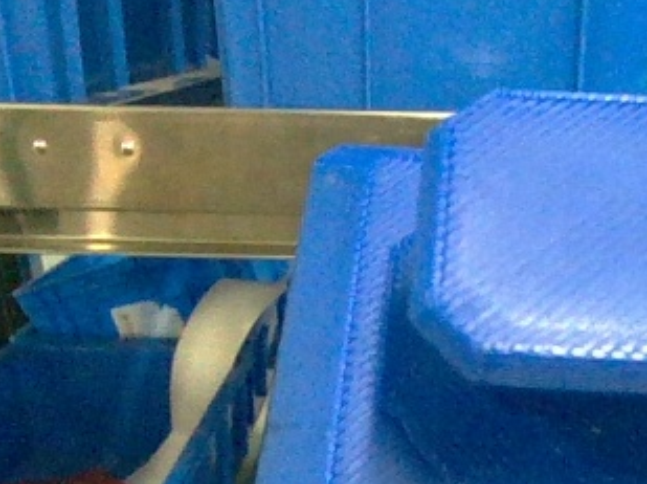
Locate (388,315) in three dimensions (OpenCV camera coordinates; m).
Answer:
(0.005, 0.006, 0.067)

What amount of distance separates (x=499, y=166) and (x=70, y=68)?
600 millimetres

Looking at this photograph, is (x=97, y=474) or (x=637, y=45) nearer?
(x=637, y=45)

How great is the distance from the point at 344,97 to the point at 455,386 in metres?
0.522

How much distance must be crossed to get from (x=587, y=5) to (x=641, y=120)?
1.631 ft

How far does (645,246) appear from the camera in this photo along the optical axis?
5.9 centimetres

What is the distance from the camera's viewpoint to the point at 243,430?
46.50 inches

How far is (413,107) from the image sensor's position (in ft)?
1.869

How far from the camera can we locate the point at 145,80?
77.9 centimetres

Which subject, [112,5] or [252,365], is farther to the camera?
[252,365]

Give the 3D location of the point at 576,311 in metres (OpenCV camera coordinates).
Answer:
(0.017, 0.005, 0.055)

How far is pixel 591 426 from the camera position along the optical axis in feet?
0.195

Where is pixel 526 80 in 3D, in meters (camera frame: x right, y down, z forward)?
(0.131, -0.104, 0.550)

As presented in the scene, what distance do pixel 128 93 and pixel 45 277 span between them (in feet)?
2.332

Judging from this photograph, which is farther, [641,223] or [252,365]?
[252,365]

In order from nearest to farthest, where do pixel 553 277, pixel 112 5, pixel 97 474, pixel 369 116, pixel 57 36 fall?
pixel 553 277, pixel 369 116, pixel 57 36, pixel 112 5, pixel 97 474

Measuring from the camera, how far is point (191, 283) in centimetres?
125.5

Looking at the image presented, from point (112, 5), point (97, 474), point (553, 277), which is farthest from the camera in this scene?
point (97, 474)

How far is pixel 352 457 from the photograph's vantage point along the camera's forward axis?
0.061 m

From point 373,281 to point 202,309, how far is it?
3.800 ft

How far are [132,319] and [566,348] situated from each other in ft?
4.155

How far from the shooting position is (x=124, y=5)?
0.733 meters

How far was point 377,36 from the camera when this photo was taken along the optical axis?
21.88 inches
